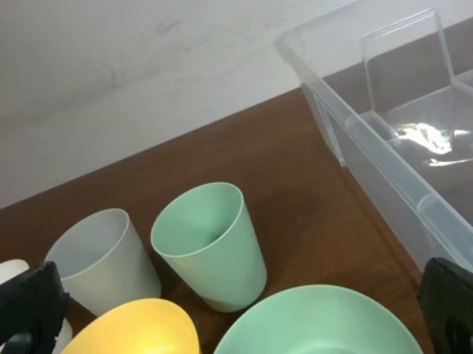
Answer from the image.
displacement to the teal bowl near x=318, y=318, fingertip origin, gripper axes 1.9 inches right, 5.3 inches down, 3.9 inches forward
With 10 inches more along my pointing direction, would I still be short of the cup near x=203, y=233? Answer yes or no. no
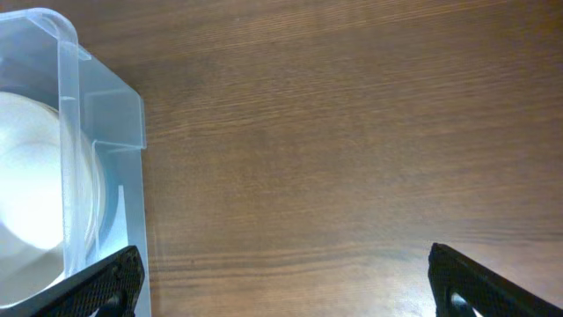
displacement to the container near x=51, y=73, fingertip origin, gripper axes 9.1 inches left, 1.2 inches up, 8.7 inches forward
